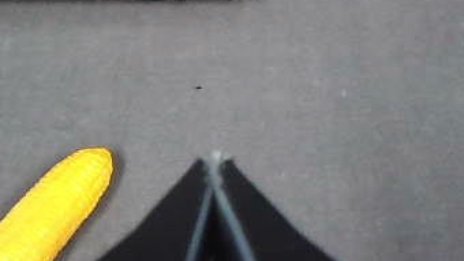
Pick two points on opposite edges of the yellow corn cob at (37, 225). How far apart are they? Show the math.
Physical span ≈ 4.3 cm
Opposite edges: (15, 203), (61, 250)
Span in the image = √((61 - 15)² + (250 - 203)²) = 66 px
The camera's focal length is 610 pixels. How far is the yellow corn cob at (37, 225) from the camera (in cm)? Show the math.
Depth = focal length × physical span / span in the image = 610 × 4.3 / 66 = 39.7 cm
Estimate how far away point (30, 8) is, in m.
0.579
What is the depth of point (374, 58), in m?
0.542
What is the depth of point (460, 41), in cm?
55.4
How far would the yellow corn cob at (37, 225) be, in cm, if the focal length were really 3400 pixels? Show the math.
Depth = focal length × physical span / span in the image = 3400 × 4.3 / 66 = 221.5 cm
